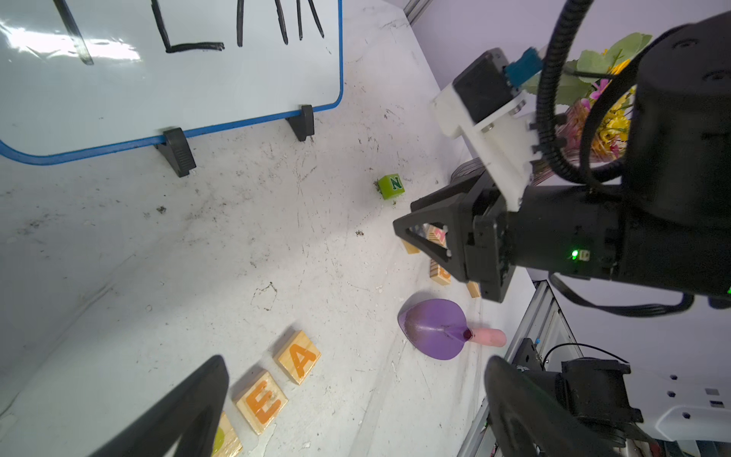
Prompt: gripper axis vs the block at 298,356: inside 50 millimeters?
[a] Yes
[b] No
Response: b

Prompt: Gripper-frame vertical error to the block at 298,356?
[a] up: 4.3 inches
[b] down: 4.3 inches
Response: b

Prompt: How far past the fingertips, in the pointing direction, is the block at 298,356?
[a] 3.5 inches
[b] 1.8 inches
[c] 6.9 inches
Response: a

